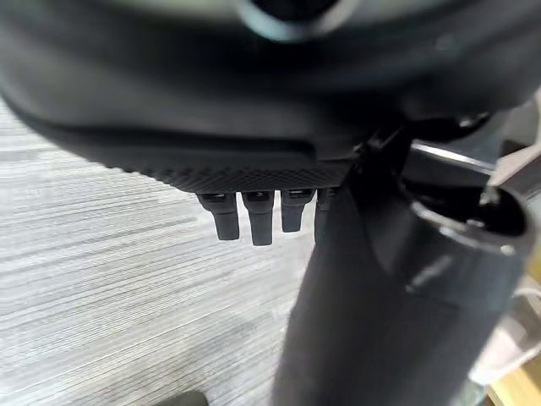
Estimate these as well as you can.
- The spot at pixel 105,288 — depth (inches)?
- The camera is 21 inches from the spot at pixel 105,288.
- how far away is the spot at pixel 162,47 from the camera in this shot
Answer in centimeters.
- Around 4 centimeters.
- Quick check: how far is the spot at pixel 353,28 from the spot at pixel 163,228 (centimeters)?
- 65 centimeters
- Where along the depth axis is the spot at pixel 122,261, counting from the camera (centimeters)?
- Maybe 57 centimeters.
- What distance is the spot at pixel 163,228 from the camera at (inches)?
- Maybe 24 inches.
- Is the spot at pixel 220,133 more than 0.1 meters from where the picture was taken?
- no
